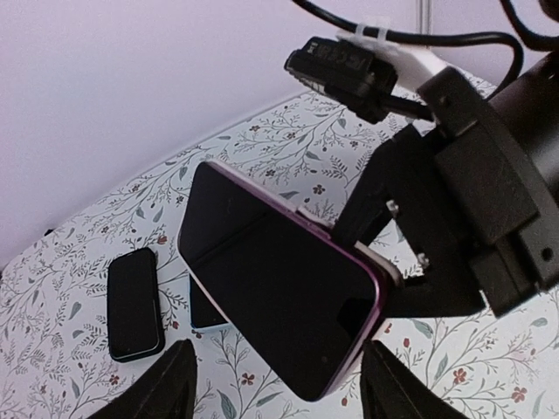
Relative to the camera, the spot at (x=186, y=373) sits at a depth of 0.084 metres.
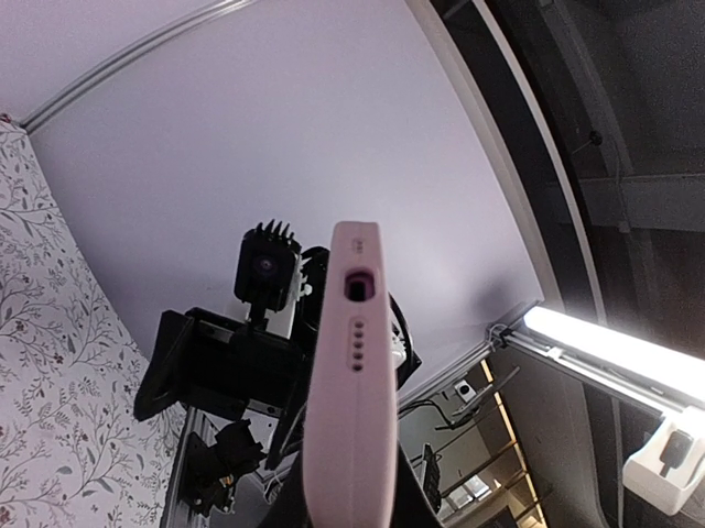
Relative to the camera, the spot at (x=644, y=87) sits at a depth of 1.504 metres.
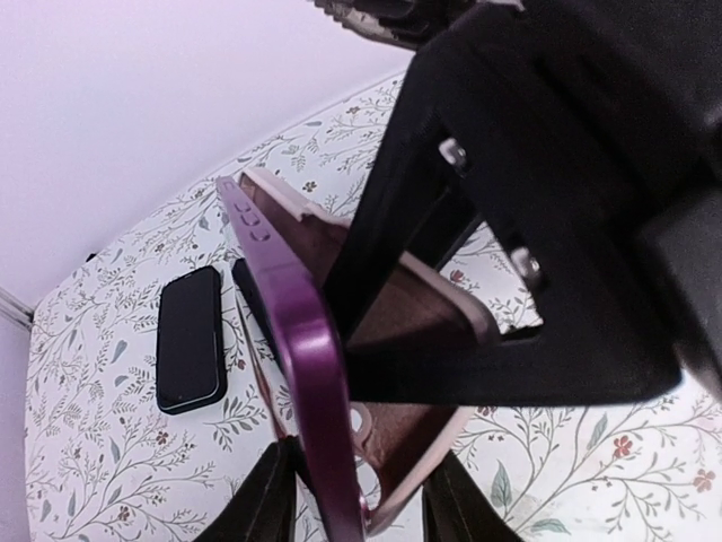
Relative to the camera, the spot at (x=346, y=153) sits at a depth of 0.441 metres.
